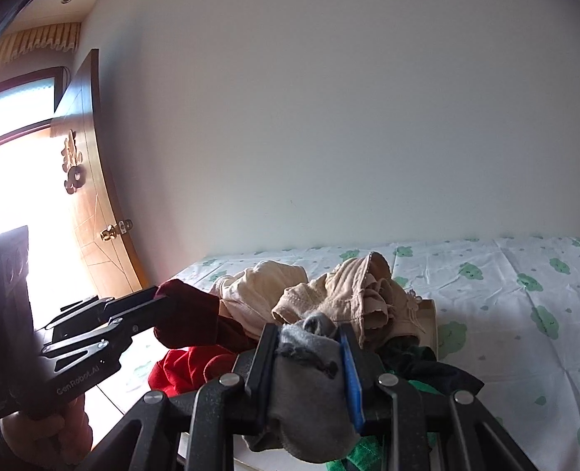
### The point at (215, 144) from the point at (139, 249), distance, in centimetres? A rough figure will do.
Approximately 69 centimetres.

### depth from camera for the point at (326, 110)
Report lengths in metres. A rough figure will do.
Approximately 0.55 metres.

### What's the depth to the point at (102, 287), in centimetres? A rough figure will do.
That's 120 centimetres.

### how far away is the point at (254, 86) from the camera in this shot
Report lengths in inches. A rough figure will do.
The point at (254, 86) sits about 24 inches away.

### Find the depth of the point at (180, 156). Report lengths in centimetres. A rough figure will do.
It's about 79 centimetres away.

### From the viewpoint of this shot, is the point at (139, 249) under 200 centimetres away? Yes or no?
Yes.

